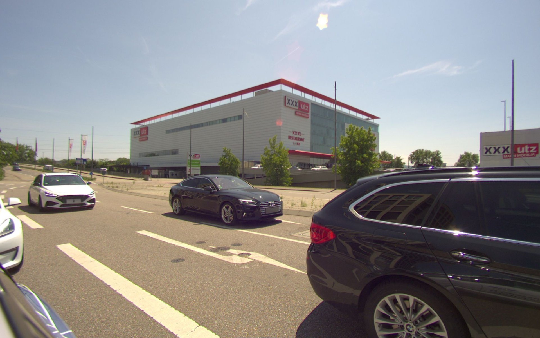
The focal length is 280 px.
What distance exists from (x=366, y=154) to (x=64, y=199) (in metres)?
29.4

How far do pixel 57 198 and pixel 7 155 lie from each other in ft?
289

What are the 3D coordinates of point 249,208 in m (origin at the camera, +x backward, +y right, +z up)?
(-7.48, -0.43, -1.04)

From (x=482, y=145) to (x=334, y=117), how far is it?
1610cm

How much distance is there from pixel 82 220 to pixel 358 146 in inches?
1205

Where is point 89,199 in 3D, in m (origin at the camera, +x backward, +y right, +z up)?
(-11.75, -7.40, -1.29)

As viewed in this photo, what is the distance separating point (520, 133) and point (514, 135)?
47cm

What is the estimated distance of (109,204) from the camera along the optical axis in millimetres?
13281

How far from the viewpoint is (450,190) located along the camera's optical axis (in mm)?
2068

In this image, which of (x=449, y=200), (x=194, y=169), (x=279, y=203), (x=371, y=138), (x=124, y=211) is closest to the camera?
(x=449, y=200)

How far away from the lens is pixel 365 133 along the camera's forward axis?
3387 centimetres

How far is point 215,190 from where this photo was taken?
333 inches

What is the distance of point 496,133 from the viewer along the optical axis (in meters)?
29.4

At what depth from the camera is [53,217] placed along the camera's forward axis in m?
9.49

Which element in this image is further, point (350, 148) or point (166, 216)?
point (350, 148)

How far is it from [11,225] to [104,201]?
40.4ft

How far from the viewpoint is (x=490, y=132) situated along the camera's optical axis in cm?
2976

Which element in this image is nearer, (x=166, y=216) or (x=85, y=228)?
(x=85, y=228)

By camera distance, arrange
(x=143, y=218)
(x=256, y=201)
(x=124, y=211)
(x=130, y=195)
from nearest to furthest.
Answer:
(x=256, y=201) → (x=143, y=218) → (x=124, y=211) → (x=130, y=195)

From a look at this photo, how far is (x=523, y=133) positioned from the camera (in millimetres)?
27867

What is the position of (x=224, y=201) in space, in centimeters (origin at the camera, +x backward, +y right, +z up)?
(-793, -117, -92)

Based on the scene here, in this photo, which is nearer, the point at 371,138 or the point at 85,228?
the point at 85,228

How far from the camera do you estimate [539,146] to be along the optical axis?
1062 inches
